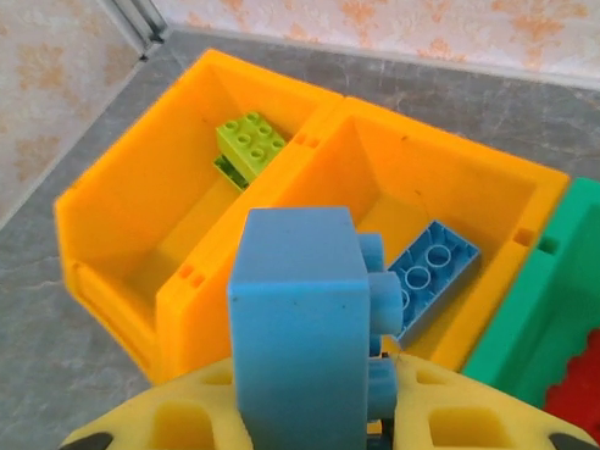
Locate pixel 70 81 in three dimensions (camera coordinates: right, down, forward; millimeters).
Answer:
(-249, -157, 522)

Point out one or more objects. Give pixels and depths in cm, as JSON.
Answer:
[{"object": "light blue brick", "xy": [299, 316], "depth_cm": 6.5}]

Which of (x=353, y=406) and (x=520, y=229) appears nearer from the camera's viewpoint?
(x=353, y=406)

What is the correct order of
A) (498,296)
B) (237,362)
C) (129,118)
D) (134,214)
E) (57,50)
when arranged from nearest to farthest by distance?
1. (237,362)
2. (498,296)
3. (134,214)
4. (129,118)
5. (57,50)

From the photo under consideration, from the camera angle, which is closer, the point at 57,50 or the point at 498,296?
the point at 498,296

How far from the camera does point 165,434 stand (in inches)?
2.69

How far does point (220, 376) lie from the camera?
8.3 cm

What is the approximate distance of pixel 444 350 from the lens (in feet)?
0.564

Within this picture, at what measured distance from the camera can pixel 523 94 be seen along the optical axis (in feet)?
1.017

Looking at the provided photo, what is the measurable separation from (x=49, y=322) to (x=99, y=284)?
92mm

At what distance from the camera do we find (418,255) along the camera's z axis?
258 mm

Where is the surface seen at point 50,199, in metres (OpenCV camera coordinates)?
(-0.218, -0.023, 0.428)

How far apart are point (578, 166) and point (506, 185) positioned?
101mm

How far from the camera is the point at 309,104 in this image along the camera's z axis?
0.267 metres

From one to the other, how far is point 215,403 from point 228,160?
0.264m

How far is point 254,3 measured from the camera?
17.39 inches

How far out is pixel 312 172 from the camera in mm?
244

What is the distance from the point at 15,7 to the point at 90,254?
0.303 metres
